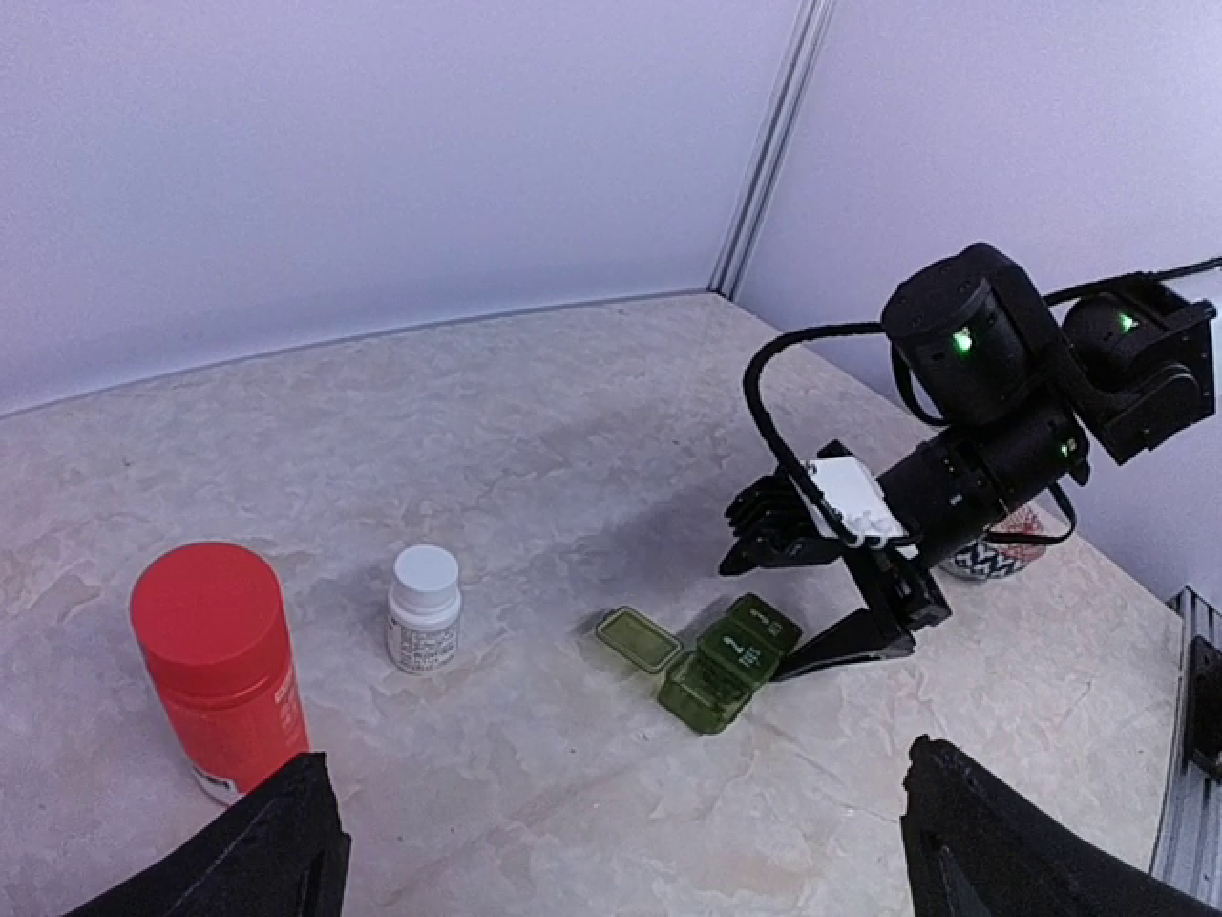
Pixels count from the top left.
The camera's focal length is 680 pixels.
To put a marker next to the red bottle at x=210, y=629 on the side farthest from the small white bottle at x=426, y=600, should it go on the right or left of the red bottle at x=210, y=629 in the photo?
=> Left
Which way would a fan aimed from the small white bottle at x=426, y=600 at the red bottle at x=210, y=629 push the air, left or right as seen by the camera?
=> Left
